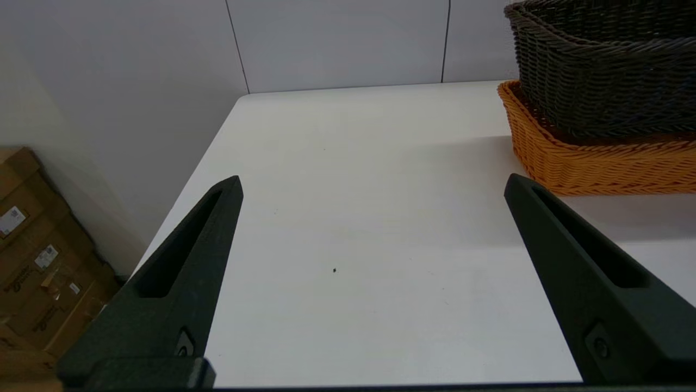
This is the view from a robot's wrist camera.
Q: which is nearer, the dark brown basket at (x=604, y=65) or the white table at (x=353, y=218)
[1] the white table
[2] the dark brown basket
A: [2]
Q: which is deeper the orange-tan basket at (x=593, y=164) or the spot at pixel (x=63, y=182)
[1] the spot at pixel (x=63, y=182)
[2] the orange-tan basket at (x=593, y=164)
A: [1]
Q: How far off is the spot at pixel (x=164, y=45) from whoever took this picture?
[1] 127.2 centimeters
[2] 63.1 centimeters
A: [2]
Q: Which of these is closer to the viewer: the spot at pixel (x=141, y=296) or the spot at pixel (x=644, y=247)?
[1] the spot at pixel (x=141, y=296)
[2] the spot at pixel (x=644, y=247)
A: [1]
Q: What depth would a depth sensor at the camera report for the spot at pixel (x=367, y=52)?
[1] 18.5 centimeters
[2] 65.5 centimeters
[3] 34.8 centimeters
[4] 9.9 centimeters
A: [2]
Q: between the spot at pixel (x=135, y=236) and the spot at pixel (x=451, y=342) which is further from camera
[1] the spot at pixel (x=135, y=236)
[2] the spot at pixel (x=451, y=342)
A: [1]
